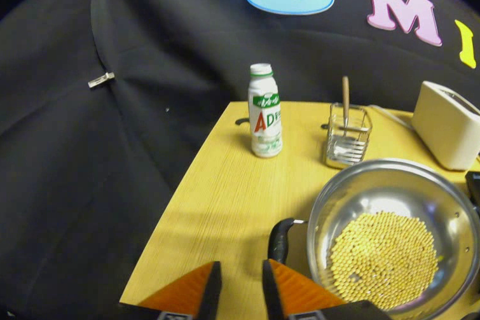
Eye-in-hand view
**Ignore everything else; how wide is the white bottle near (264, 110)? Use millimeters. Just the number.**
54

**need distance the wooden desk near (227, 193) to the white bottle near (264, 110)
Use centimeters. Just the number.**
16.4

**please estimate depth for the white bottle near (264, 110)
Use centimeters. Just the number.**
31.8

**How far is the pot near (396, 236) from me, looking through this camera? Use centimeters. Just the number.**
21.6

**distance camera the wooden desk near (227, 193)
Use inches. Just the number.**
12.6

